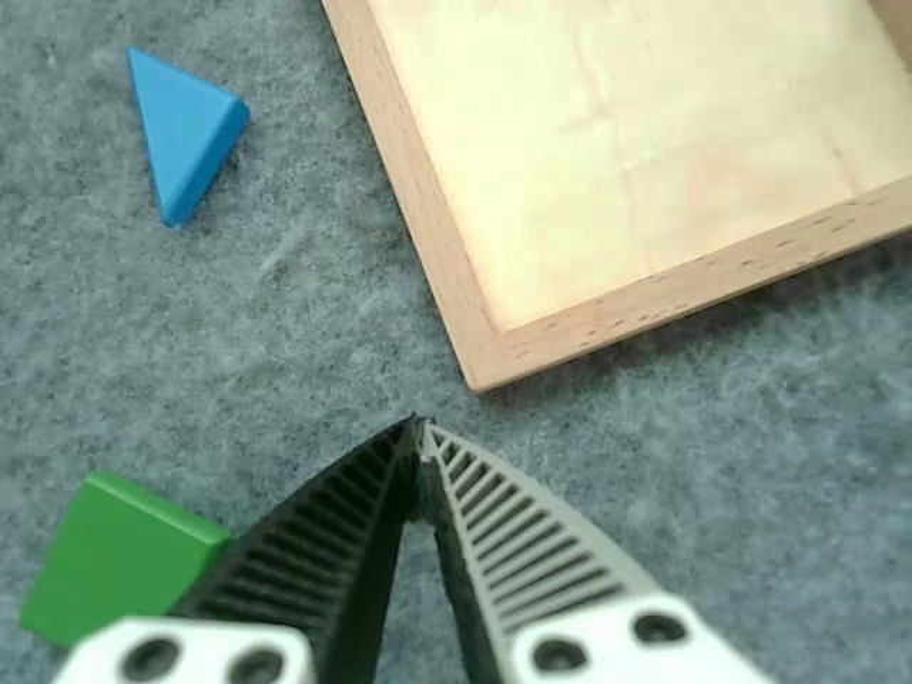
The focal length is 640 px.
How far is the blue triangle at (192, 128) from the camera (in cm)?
14.8
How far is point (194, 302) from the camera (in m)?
0.152
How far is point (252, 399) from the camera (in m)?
0.146
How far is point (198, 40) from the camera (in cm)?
16.3
